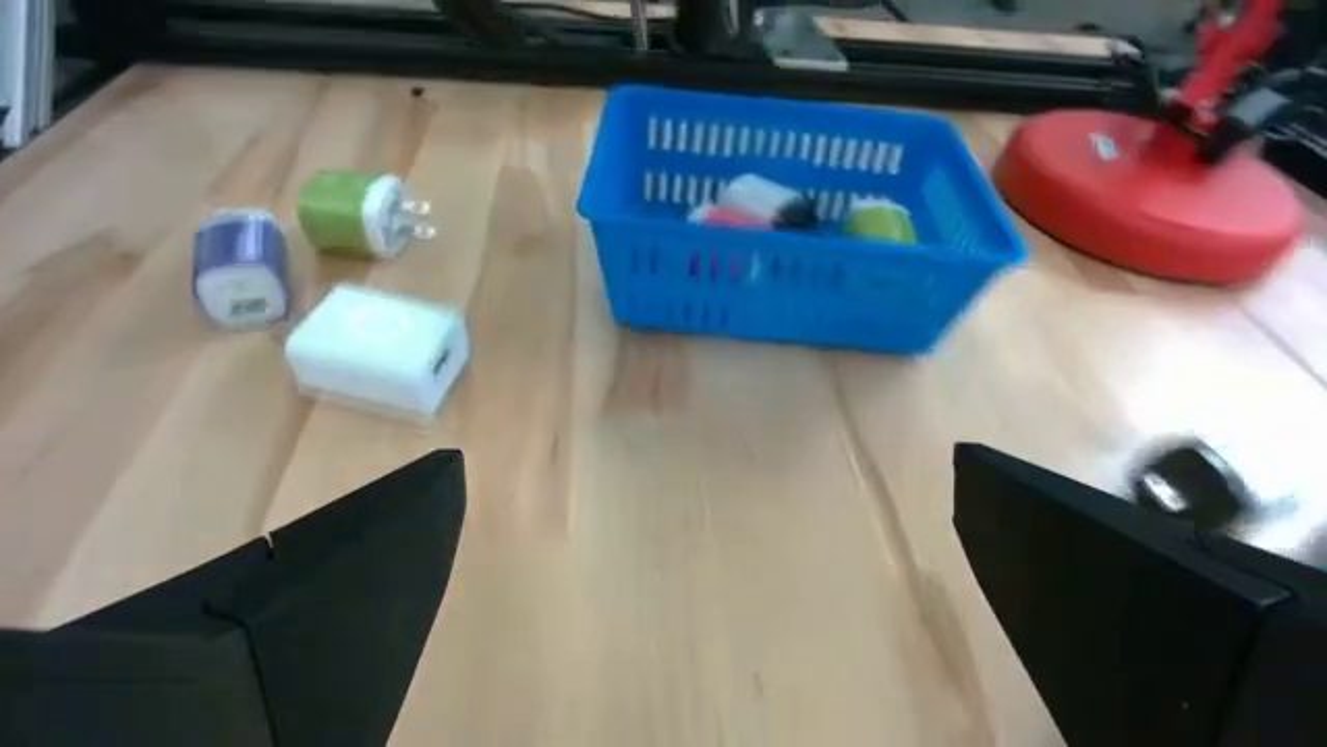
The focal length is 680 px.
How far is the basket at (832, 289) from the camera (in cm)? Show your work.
Physical size ≈ 15.3 cm
Edges: (579, 200), (1022, 244)
Size in the image = √((1022 − 579)² + (244 − 200)²) = 445 px
Distance from the camera = focal length × physical size / size in the image = 680 × 15.3 / 445 = 23.4 cm
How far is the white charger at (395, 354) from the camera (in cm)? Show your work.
Physical size ≈ 5.4 cm
Edges: (292, 332), (460, 369)
Size in the image = √((460 − 292)² + (369 − 332)²) = 172 px
Distance from the camera = focal length × physical size / size in the image = 680 × 5.4 / 172 = 21.3 cm
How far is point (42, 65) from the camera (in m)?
0.345
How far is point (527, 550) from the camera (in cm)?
19.5
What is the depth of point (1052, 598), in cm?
8.4
